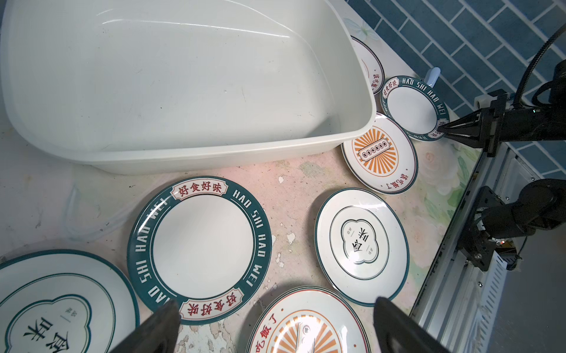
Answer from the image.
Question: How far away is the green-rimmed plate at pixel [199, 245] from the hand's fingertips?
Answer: approximately 20.9 cm

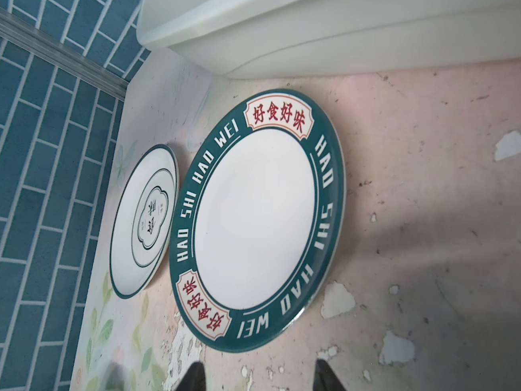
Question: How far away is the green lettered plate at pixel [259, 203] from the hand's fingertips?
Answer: approximately 12.9 cm

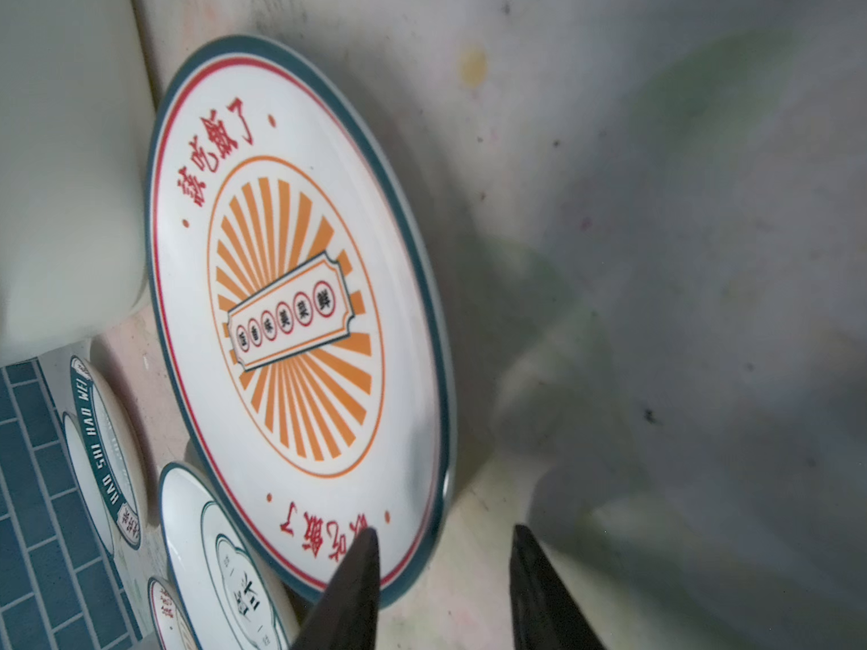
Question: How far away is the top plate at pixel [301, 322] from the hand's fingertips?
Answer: approximately 8.1 cm

